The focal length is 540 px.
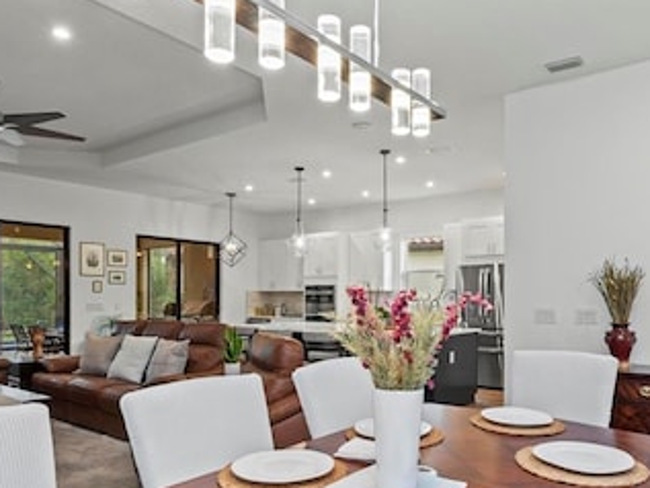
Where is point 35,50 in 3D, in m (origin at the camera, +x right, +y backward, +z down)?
(-1.95, -4.01, -1.29)

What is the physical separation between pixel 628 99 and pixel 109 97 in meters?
4.12

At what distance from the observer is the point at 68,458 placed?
3.91 m

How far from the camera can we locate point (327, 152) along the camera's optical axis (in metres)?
5.73

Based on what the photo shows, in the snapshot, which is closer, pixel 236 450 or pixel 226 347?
pixel 236 450

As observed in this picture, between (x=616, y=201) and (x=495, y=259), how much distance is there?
3.12m

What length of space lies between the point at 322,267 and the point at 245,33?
5.89 metres

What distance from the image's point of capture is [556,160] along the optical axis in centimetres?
375

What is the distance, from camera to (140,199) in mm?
8440

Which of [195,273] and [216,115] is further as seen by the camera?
[195,273]

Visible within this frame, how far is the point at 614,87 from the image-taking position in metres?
3.53

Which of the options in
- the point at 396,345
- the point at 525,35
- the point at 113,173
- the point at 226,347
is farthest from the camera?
the point at 113,173

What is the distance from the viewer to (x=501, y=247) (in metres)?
6.55

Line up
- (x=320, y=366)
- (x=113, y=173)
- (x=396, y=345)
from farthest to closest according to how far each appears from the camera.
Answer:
(x=113, y=173), (x=320, y=366), (x=396, y=345)

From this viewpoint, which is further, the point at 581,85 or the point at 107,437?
the point at 107,437

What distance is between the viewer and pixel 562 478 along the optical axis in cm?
137

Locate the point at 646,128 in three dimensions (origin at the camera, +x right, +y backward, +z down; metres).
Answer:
(2.09, -3.39, -0.73)

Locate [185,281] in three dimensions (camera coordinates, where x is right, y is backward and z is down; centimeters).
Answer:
(-226, -909, 68)

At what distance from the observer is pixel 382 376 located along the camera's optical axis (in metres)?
1.21

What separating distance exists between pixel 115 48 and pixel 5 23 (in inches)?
25.0

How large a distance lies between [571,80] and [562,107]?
0.58ft

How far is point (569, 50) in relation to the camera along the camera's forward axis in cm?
328

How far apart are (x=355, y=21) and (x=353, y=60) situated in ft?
4.56
